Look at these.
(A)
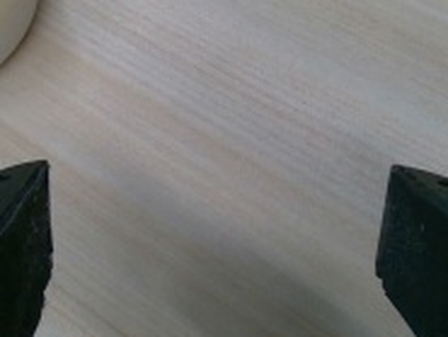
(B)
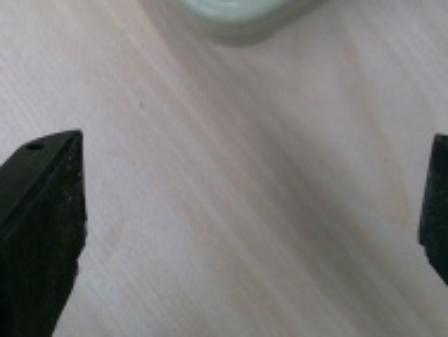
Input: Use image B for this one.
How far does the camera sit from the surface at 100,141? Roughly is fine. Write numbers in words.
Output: one hundred seventy-five millimetres
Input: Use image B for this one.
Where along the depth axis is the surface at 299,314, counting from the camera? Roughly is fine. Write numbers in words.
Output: one hundred seventy-seven millimetres
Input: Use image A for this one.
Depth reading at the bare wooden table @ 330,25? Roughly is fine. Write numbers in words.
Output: one hundred forty-six millimetres
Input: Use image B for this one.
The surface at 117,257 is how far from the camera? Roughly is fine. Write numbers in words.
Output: one hundred seventy-nine millimetres
